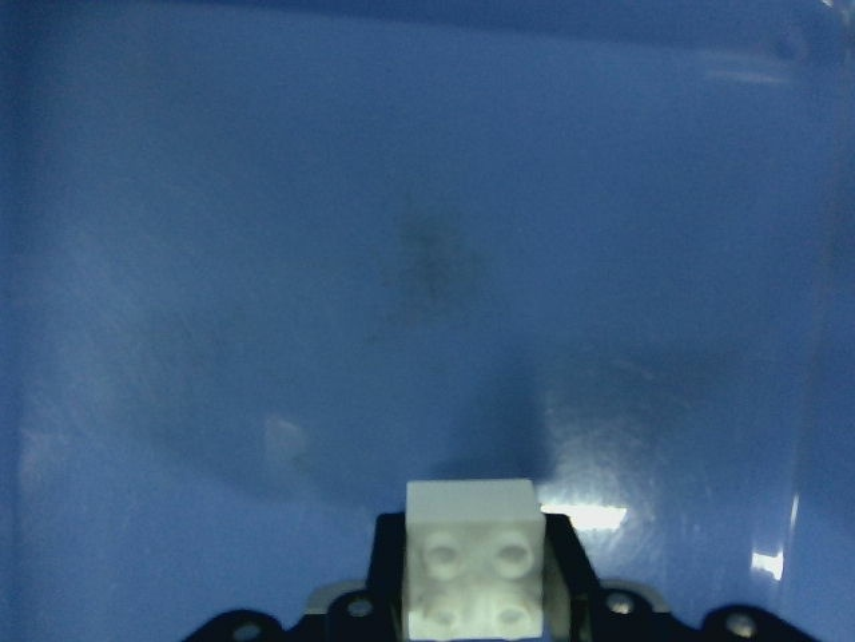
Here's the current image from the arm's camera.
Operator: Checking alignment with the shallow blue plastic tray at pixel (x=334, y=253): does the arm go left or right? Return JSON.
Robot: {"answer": "left"}
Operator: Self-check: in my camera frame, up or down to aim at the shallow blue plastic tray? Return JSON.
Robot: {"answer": "up"}
